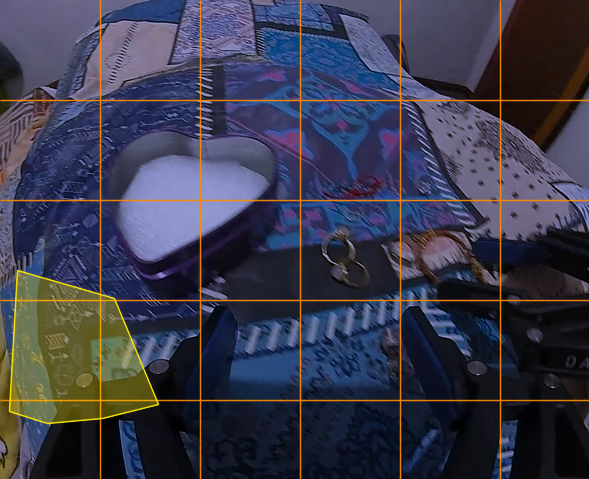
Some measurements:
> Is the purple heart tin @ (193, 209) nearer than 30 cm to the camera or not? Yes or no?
yes
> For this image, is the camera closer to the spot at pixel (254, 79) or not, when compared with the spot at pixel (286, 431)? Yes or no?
no
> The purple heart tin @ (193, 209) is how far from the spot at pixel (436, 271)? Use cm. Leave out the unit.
15.0
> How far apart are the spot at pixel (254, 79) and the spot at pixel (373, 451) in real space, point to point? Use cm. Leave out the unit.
28.6
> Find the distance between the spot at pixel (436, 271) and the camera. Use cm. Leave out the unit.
16.5
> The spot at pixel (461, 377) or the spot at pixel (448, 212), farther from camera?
spot at pixel (448, 212)
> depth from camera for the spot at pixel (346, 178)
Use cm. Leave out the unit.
20.5
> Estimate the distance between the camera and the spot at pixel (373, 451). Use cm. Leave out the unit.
9.4
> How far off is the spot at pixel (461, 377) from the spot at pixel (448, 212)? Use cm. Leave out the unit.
18.0
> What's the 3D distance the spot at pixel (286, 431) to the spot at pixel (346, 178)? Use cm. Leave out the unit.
17.1
